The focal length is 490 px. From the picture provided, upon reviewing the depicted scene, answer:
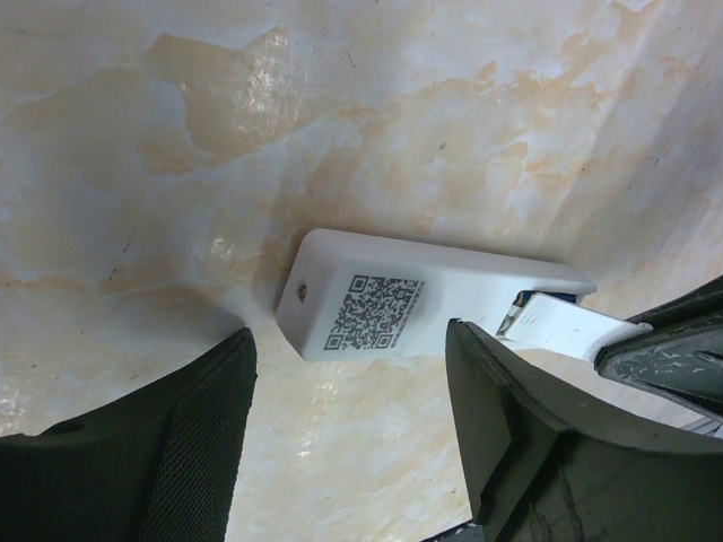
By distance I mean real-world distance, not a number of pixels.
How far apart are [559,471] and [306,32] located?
0.345ft

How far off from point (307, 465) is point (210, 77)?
15.8 centimetres

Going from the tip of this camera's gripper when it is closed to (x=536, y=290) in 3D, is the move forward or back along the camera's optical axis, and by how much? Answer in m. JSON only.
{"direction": "forward", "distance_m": 0.041}

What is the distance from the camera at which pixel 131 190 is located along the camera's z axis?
0.362ft

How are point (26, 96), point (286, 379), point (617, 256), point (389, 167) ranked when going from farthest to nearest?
point (617, 256) > point (286, 379) > point (389, 167) > point (26, 96)

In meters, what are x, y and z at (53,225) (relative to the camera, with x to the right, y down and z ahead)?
(-0.067, -0.010, 0.105)

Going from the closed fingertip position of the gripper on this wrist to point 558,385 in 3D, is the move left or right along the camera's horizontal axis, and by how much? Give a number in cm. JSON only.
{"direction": "right", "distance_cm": 4.5}

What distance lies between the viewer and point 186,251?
0.126m

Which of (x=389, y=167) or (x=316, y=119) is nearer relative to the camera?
(x=316, y=119)

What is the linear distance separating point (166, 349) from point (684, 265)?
1.094 ft

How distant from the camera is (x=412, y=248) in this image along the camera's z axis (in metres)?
0.155

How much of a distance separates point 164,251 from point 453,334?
0.278ft

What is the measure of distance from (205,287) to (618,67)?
0.558ft

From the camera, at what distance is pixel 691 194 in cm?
27.8

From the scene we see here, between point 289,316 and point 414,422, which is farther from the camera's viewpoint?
point 414,422

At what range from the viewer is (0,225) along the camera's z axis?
0.100 m

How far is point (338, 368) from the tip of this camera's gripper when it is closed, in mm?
38

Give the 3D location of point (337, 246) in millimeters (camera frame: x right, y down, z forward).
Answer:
(-7, -7, 133)

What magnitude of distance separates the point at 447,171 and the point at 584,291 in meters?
0.094

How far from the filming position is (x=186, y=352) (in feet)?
0.464

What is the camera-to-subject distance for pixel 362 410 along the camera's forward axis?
206 mm

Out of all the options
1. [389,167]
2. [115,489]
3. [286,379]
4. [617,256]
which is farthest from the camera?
[617,256]

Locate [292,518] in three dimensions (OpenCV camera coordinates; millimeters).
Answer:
(-31, 112, 218)

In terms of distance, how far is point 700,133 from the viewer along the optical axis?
247 mm

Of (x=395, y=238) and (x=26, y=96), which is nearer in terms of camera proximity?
(x=26, y=96)

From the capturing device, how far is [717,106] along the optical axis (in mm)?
243

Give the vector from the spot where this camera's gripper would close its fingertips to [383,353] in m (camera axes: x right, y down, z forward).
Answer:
(0.009, 0.007, 0.008)
